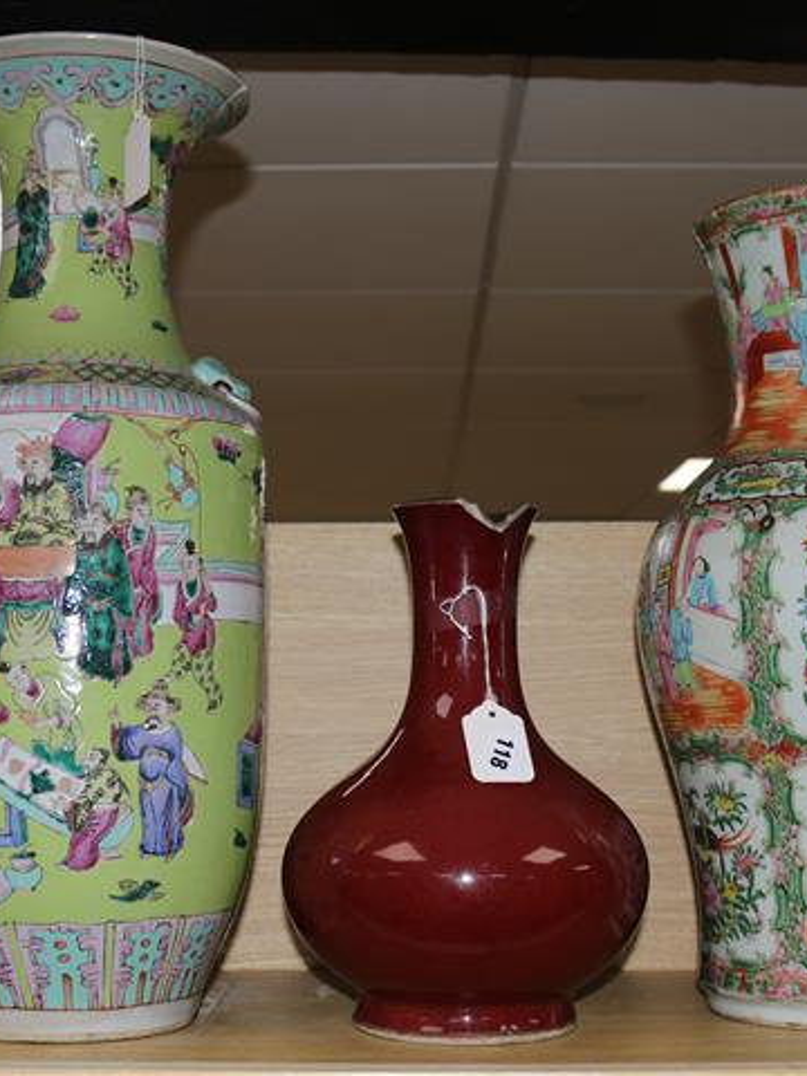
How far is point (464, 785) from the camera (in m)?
0.976
